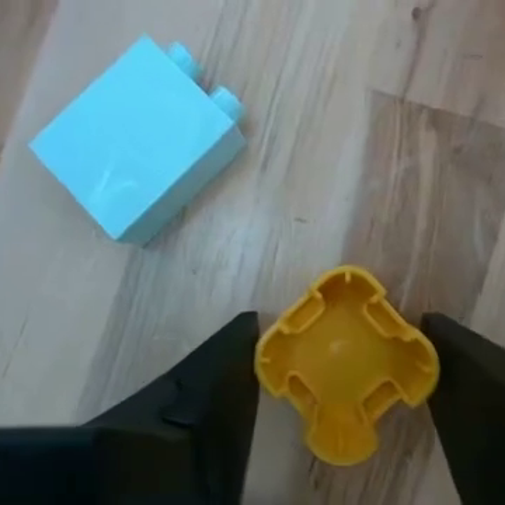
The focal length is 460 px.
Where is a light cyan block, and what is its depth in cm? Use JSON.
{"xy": [142, 139], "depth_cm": 10.5}
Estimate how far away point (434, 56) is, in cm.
11.8
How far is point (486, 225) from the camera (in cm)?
11.4
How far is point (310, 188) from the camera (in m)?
0.117
